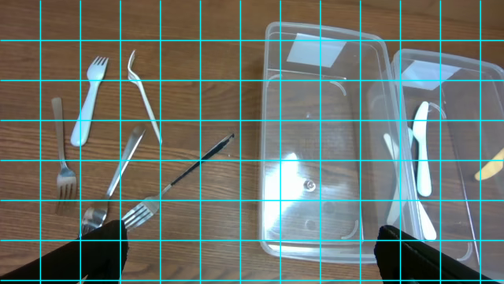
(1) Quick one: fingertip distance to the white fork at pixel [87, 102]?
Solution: About 40.1 cm
